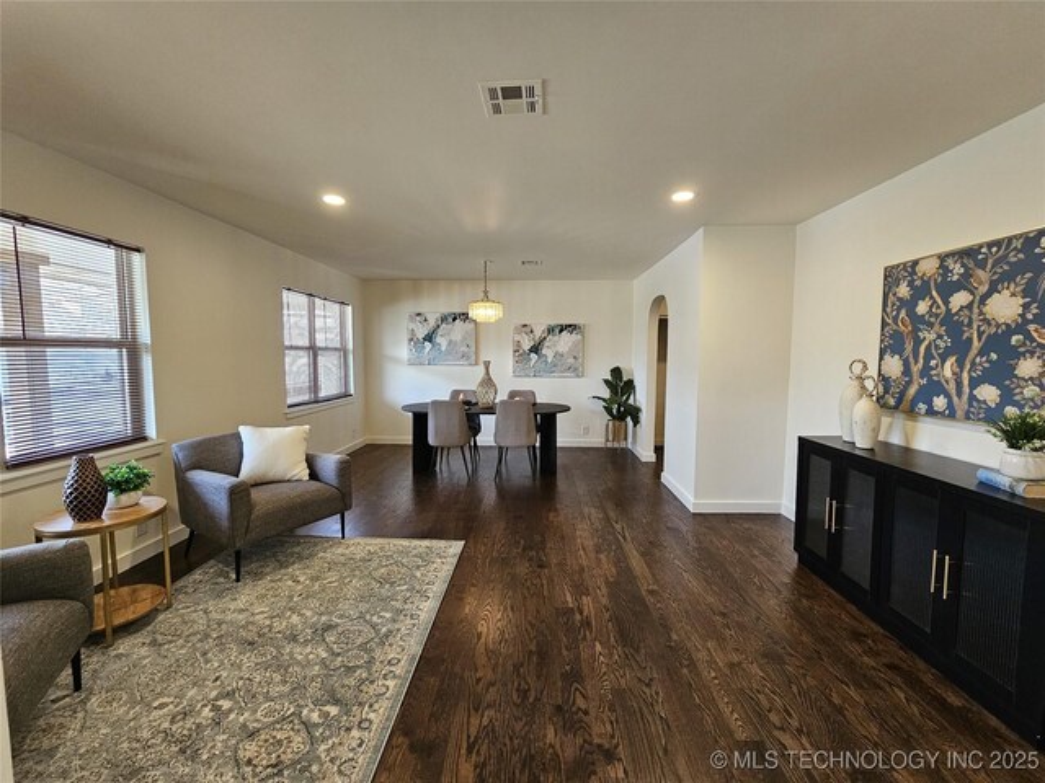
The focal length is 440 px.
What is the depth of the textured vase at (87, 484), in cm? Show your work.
Opposite edges: (85, 454), (85, 522)
Actual size ≈ 32.2 cm
Size in pixels = 522 - 454 = 68 px
Depth = focal length * actual size / size in pixels = 440 * 32.2 / 68 = 208.4 cm
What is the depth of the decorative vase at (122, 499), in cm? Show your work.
Opposite edges: (106, 501), (142, 498)
Actual size ≈ 17.7 cm
Size in pixels = sqrt((142 - 106)^2 + (501 - 498)^2) = 36 px
Depth = focal length * actual size / size in pixels = 440 * 17.7 / 36 = 216.3 cm
